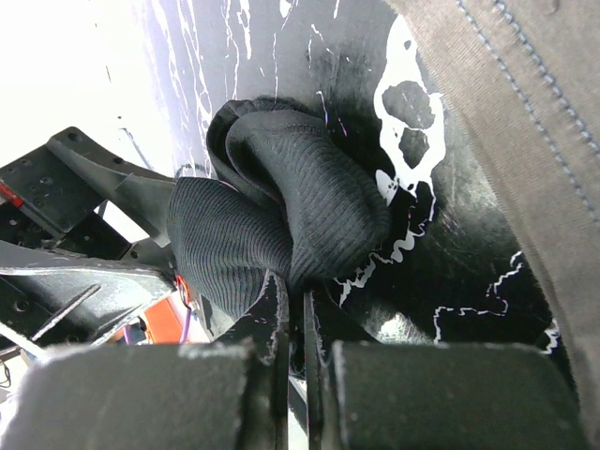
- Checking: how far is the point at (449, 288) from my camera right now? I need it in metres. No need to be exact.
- Somewhere near 0.10 metres.
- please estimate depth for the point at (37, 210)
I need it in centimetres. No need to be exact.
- The point at (37, 210) sits about 21 centimetres away.
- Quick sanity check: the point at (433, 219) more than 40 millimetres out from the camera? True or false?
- true
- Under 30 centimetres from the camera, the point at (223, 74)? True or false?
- true
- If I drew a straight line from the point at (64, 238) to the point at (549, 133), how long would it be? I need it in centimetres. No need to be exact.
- It's about 25 centimetres.
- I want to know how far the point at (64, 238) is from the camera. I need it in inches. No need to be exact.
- The point at (64, 238) sits about 9 inches away.
